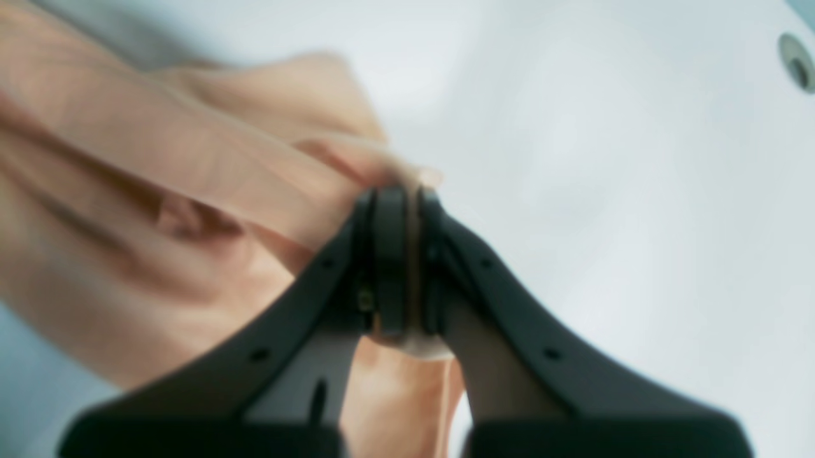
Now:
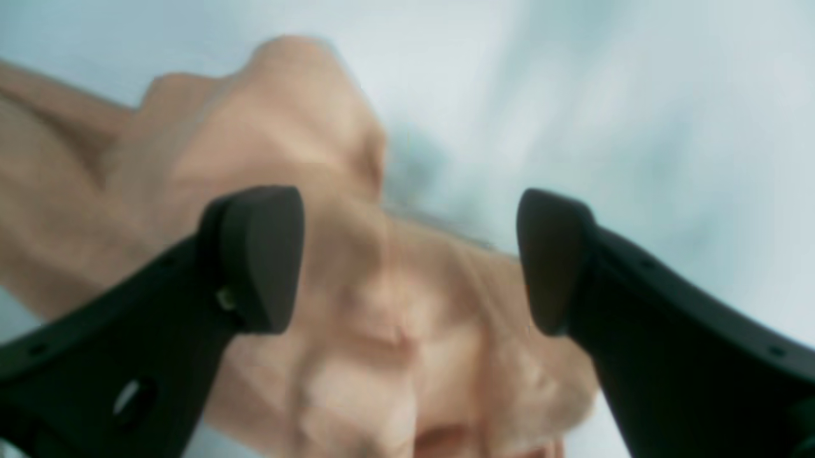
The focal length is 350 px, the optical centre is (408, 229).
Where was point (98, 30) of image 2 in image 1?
out of view
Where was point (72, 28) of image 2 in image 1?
out of view
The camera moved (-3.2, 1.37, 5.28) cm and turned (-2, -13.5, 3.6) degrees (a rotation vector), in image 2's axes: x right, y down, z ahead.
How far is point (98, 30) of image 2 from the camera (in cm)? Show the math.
Same point in image 1: out of view, so can't triangulate
Depth ~ 23.5 cm
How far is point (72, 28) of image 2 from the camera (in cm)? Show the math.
Same point in image 1: out of view, so can't triangulate
Depth ~ 23.6 cm
